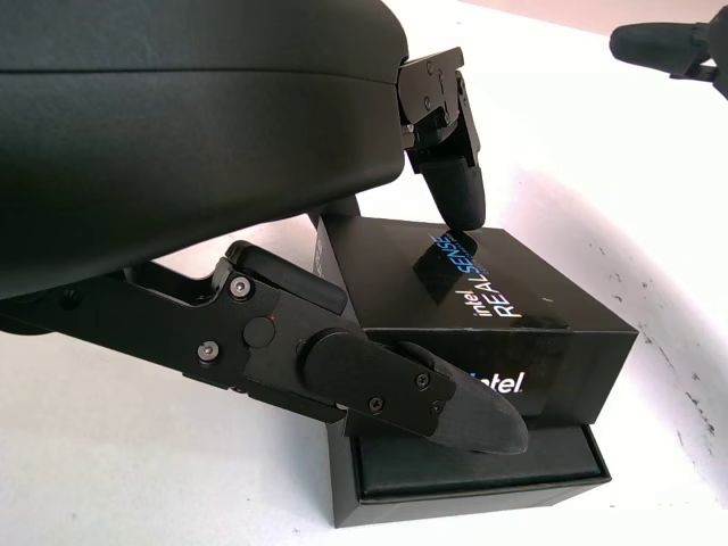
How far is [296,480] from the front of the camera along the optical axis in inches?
6.50

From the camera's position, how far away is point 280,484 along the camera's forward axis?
0.535ft

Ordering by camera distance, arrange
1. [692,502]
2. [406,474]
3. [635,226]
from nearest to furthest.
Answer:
[406,474] < [692,502] < [635,226]

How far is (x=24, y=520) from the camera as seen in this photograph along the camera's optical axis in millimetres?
140

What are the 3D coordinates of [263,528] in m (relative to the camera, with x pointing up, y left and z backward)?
(-0.089, 0.034, -0.152)

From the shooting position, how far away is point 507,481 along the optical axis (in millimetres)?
141

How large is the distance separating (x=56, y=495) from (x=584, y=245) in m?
0.32

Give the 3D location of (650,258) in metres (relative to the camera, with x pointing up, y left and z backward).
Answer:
(0.008, -0.208, -0.320)

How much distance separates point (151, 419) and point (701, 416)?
0.27 m

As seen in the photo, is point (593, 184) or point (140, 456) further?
point (593, 184)

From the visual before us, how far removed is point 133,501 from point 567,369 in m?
0.15

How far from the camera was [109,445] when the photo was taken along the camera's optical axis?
159 mm

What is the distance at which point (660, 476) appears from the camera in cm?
20.3

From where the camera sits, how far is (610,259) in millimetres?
307

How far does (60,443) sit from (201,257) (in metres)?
0.09

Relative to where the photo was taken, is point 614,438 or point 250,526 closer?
point 250,526

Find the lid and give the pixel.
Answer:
(489, 305)

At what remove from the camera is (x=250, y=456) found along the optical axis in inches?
6.59
